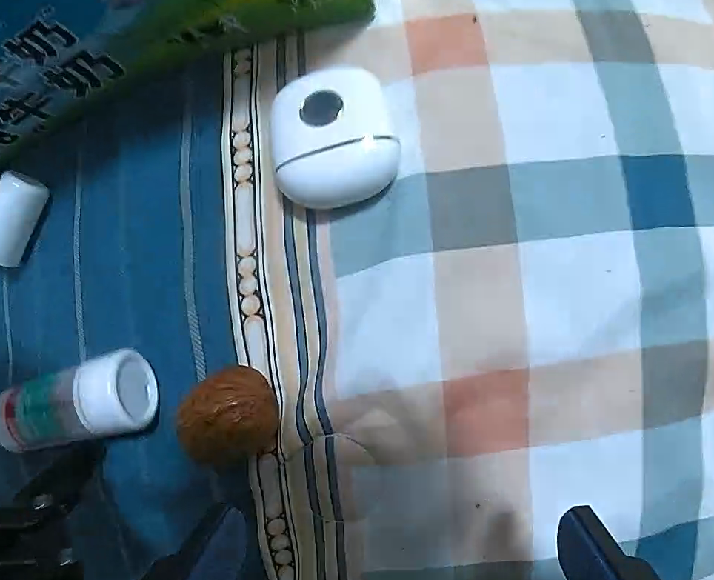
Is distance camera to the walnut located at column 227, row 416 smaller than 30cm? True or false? True.
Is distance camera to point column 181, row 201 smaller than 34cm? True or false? True.
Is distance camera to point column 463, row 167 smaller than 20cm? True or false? True.
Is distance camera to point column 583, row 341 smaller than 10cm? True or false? False.
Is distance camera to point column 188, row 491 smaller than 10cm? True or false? False.
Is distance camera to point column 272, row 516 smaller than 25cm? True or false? True.
